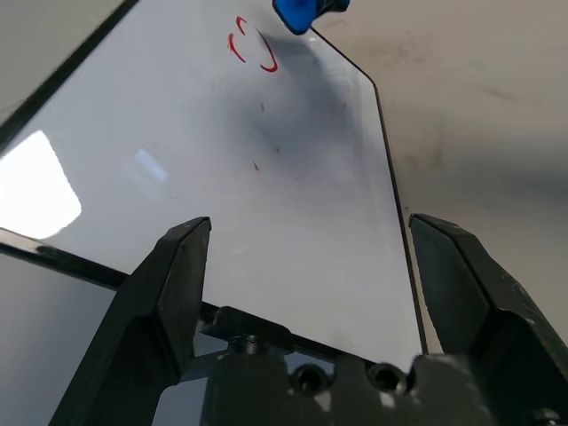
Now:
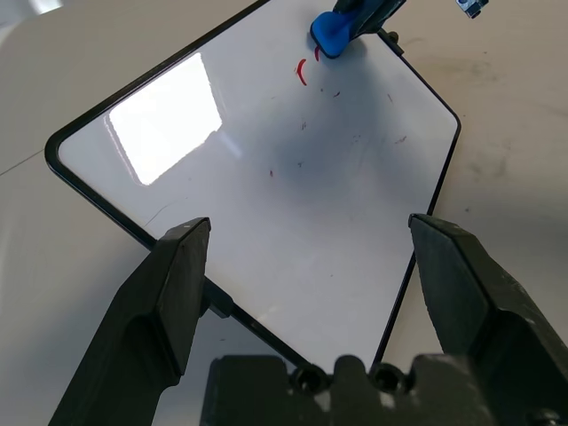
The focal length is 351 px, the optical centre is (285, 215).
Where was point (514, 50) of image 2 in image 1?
[436, 28]
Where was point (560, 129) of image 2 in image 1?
[486, 108]
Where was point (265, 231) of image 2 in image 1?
hidden
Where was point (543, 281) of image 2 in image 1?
hidden
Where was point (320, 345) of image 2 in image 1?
hidden
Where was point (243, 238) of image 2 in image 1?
hidden
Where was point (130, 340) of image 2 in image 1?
on the gripper
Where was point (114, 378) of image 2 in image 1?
on the gripper
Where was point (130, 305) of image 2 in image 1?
on the gripper
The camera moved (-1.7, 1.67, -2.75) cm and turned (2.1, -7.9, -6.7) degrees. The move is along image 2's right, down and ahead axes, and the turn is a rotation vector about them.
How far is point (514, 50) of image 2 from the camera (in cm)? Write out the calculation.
In image 1: (436, 28)
Lens distortion: small
With the camera's turn undone = (436, 28) rotated by (-2.1, 7.9, 6.7) degrees = (516, 53)
Parallax in y = 53 − 50 = 3 px, too small to triangulate
Estimated depth ≈ 41.8 cm
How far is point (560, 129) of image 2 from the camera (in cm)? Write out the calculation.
In image 1: (486, 108)
Lens distortion: small
With the camera's turn undone = (486, 108) rotated by (-2.1, 7.9, 6.7) degrees = (566, 141)
Parallax in y = 141 − 129 = 12 px
Pixels from centre = 141 − 215 = -74 px
Depth = (focal length × move down − pixels from centre × move ahead) ÷ parallax = (351 × 1.67 − (-74) × (-2.75)) ÷ 12 = (586.17 − 203.5) ÷ 12 = 382.67 ÷ 12 = 31.9 cm
